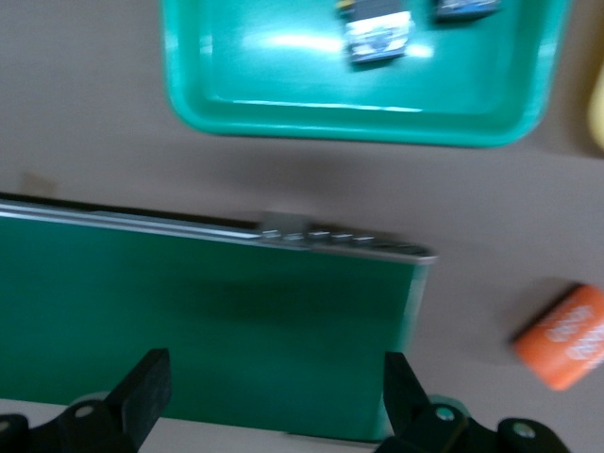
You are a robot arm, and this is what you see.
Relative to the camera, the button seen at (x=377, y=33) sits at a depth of 9.0 in.
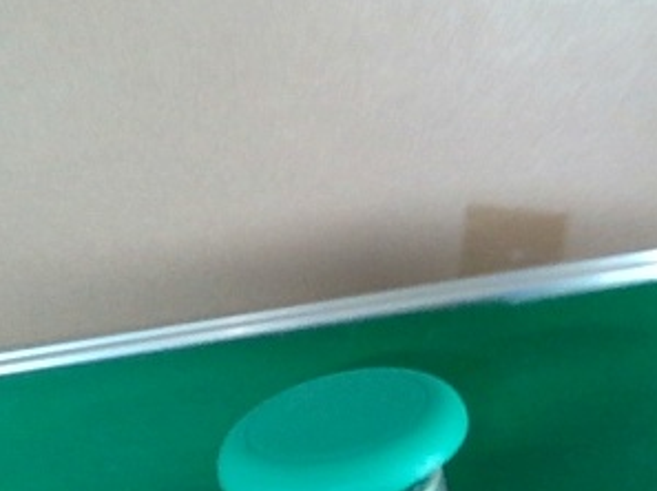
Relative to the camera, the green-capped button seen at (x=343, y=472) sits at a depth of 5.1 in.
